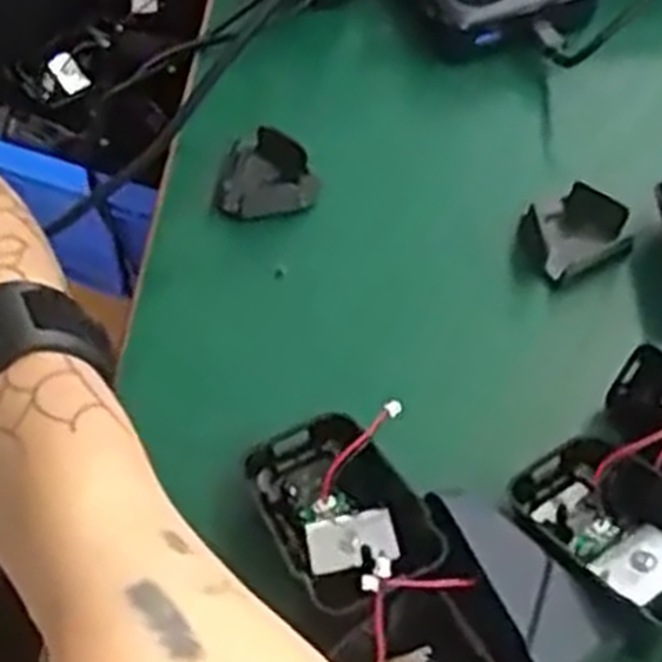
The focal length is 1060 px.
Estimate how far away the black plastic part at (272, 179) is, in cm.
42.4
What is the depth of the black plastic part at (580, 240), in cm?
40.2
